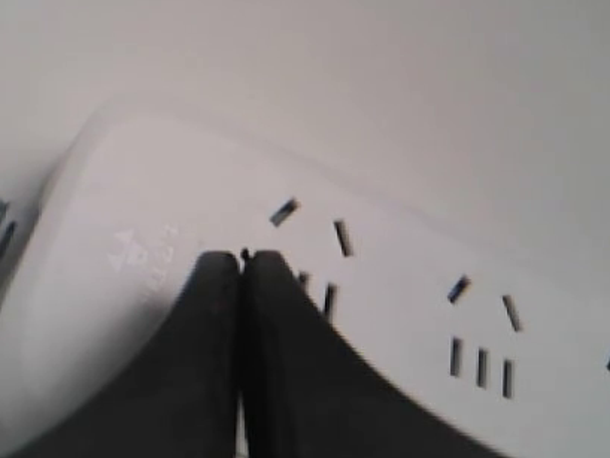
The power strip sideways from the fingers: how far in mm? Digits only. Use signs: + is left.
-78

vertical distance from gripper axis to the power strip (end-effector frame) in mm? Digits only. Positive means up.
-39

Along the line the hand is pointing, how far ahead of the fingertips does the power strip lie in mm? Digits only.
36

